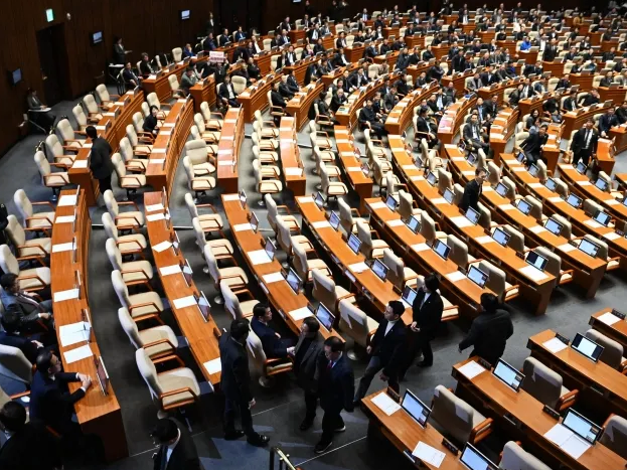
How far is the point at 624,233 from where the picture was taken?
31.3 ft

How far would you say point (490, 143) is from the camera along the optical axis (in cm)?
1446

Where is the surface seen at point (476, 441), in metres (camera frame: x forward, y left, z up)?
(5.42, -1.58, -2.00)

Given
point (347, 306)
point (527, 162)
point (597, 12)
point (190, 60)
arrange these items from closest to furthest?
point (347, 306) < point (527, 162) < point (190, 60) < point (597, 12)

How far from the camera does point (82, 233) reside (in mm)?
8000

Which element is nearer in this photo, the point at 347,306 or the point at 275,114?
the point at 347,306

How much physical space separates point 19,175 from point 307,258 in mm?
6147

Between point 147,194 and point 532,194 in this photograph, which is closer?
point 147,194

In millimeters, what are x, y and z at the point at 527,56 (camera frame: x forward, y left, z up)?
(23332, -8970, 7456)

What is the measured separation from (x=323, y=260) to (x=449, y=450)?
4.52 m

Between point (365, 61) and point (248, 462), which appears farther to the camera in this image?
point (365, 61)

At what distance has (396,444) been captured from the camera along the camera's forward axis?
5064 mm

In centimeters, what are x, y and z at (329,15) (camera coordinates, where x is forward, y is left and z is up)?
(2624, -76, 1035)

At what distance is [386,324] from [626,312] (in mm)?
4899

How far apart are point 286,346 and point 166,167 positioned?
5172mm

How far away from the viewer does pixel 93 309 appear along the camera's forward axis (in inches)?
286

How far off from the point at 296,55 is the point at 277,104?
5.43 meters

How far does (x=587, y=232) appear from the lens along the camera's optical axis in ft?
32.7

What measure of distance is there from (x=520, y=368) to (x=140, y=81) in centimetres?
1193

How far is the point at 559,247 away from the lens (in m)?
8.96

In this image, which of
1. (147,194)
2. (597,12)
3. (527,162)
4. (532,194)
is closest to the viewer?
(147,194)

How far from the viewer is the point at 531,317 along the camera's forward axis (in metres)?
8.11

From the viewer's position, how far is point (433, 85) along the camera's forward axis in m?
18.2
